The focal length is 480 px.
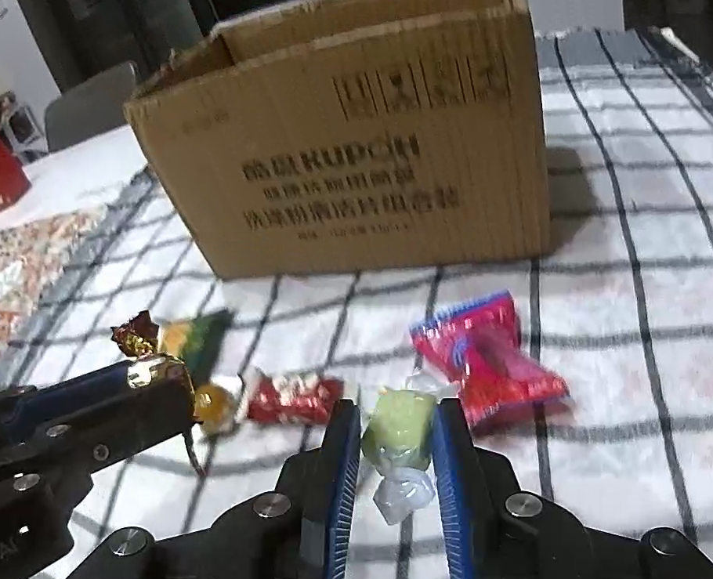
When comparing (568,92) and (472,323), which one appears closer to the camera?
(472,323)

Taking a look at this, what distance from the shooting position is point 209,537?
0.071 m

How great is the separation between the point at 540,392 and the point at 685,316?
0.336 feet

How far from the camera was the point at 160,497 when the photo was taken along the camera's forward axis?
23.9 centimetres

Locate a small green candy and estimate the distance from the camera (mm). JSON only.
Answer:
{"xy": [400, 433], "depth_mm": 122}

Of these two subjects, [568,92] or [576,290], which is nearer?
[576,290]

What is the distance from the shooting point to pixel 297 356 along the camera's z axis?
0.284 meters

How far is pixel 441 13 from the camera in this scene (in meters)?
0.304

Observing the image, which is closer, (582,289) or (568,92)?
(582,289)

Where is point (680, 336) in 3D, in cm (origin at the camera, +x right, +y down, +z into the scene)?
(16.7, 2.5, 20.9)

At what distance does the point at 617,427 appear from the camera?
19.1 cm

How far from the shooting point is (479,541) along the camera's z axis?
71 mm

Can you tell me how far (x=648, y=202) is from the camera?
28.2 centimetres

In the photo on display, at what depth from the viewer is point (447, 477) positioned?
0.297 feet

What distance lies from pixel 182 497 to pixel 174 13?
5.945 feet

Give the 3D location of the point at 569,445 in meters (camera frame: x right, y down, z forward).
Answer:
(0.094, 0.071, 0.194)

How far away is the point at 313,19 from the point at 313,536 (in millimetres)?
354

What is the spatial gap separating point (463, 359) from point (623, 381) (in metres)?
0.081
